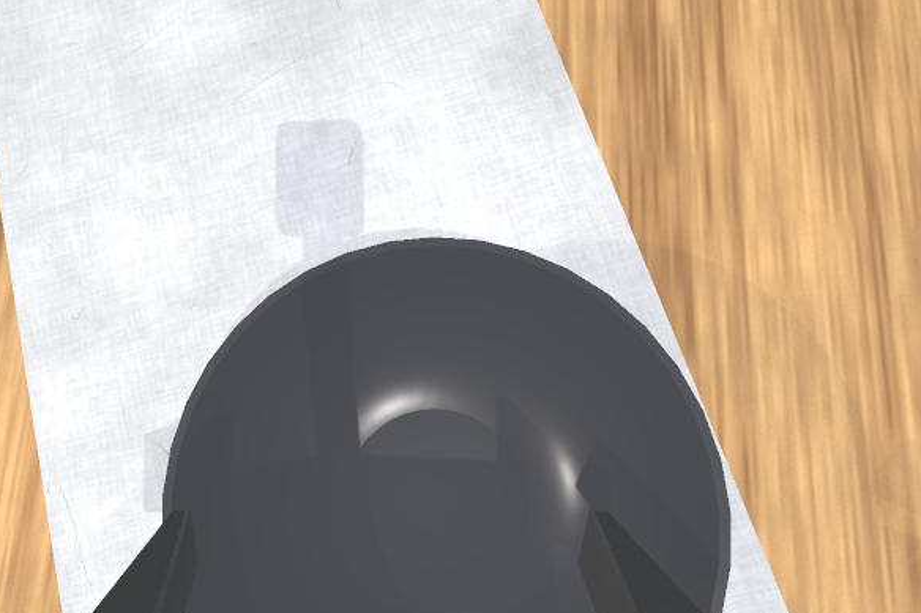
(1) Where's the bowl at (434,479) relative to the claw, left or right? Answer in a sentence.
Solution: For the bowl at (434,479), it's right.
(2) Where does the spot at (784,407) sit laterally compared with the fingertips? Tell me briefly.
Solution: Around 0.147 m to the right.
